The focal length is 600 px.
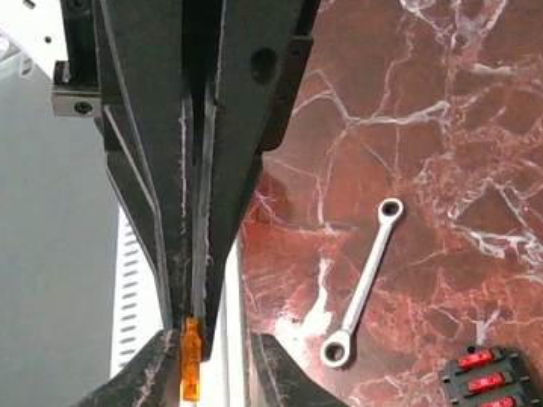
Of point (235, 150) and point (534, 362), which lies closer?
point (235, 150)

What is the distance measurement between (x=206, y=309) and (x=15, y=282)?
20.77 inches

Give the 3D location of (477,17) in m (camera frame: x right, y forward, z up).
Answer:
(0.170, 0.529, 0.154)

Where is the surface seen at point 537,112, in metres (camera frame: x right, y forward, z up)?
(0.194, 0.461, 0.065)

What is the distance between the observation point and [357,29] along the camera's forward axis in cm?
58.3

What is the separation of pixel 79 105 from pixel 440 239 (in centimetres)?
31.2

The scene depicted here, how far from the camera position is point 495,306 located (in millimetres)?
402

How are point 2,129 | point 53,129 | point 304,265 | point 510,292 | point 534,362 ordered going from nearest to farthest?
point 534,362, point 510,292, point 304,265, point 53,129, point 2,129

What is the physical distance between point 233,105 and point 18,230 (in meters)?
0.575

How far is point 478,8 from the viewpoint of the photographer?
20.99 inches

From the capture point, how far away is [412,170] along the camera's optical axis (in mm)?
481

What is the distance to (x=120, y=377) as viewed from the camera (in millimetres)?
102

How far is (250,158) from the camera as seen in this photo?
0.504 ft

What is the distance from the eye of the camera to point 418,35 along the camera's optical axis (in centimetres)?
54.7

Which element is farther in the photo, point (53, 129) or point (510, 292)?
point (53, 129)

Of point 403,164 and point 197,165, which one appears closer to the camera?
point 197,165

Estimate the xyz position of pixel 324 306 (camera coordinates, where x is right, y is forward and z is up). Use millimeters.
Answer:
(40, 453, -79)

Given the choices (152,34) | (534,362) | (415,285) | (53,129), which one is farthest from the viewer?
(53,129)

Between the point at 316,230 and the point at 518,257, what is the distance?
15.1cm

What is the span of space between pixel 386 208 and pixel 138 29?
13.98 inches

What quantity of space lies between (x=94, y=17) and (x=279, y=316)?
344 millimetres

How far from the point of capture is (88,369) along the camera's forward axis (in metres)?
0.516

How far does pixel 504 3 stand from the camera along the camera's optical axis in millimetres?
524
